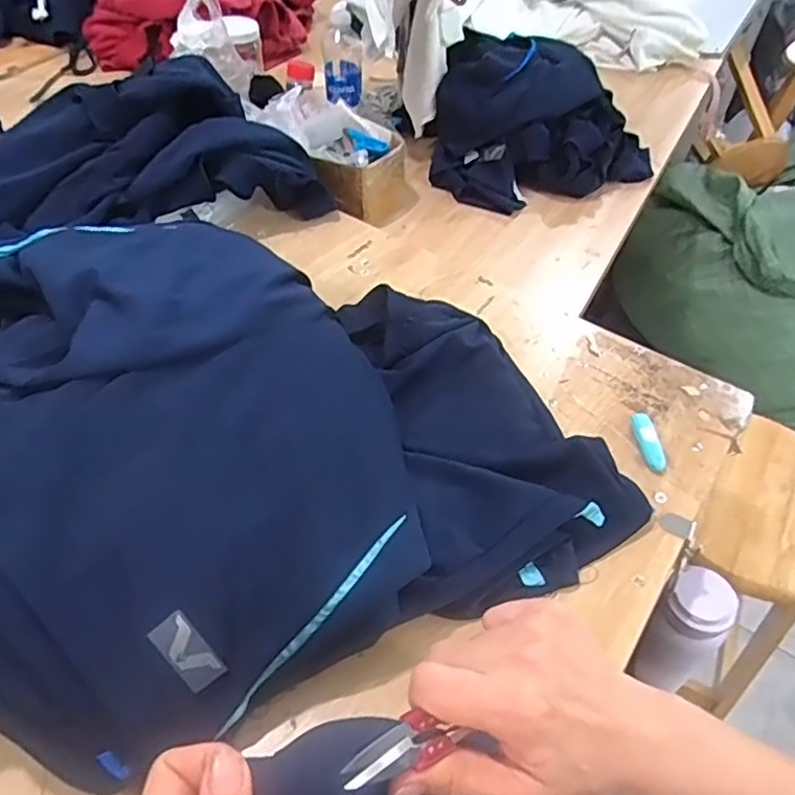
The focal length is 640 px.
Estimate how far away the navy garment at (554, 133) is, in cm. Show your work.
Edge pixels: (429, 168), (652, 168)
Physical span ~ 35.7 cm
Span in the image = 652 - 429 = 223 px
Depth = focal length * physical span / span in the image = 640 * 35.7 / 223 = 102.5 cm
